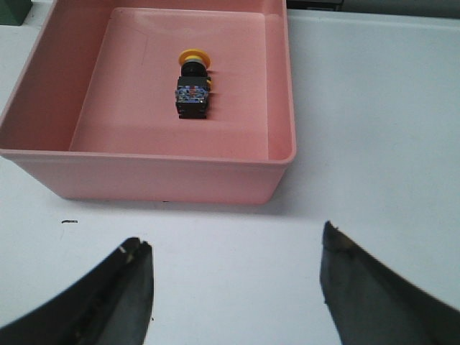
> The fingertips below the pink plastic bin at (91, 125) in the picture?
yes
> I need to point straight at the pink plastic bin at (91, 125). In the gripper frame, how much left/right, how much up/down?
left 16.0 centimeters and down 3.0 centimeters
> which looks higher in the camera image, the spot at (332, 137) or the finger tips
the spot at (332, 137)
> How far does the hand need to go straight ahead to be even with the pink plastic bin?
29.5 centimeters
